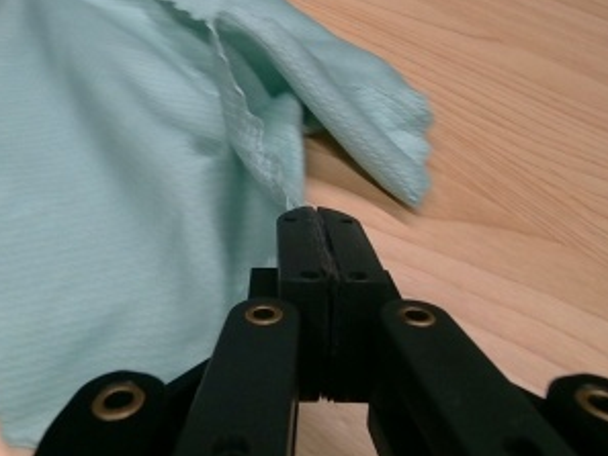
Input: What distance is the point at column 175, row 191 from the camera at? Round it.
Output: That's 0.15 meters.
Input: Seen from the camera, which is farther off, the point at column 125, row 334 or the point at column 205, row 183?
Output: The point at column 205, row 183, it's more distant.
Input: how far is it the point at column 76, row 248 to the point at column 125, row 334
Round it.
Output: That's roughly 0.03 meters.
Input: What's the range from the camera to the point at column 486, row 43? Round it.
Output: 0.22 meters.
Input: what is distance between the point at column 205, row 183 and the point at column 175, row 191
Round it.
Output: Around 0.01 meters.
